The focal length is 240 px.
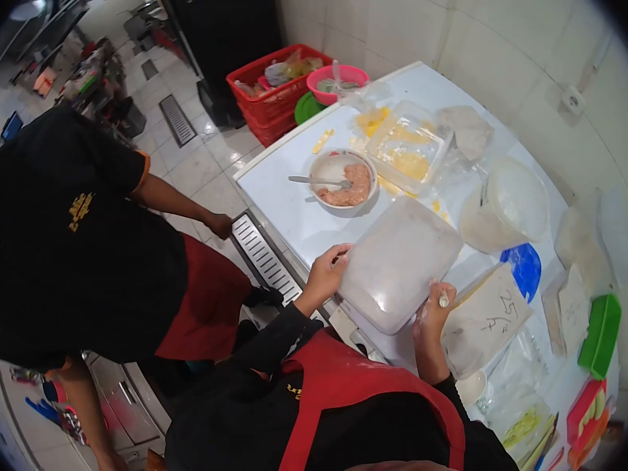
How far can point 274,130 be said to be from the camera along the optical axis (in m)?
1.427

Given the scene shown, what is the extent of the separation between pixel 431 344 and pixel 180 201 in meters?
0.648

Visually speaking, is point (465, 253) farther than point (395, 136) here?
No

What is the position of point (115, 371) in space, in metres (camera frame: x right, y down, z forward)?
(-0.676, 0.466, 0.517)

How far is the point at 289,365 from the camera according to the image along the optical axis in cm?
40.5

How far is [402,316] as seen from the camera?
375 millimetres

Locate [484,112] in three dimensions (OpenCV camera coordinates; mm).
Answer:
(590, -423, 602)

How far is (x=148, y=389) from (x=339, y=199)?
80.3cm

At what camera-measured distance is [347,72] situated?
3.375 feet

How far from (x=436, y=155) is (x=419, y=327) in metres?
0.443

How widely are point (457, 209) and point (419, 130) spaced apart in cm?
24.8

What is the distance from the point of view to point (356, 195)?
18.75 inches

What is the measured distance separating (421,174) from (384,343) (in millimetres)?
405

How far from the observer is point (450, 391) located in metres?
0.310

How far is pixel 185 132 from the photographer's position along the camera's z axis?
184.0 centimetres

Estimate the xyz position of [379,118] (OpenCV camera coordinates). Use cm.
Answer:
(18.9, -33.3, 61.8)

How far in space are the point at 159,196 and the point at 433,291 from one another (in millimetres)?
632

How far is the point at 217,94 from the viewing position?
1.359 meters

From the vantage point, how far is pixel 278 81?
1372 mm
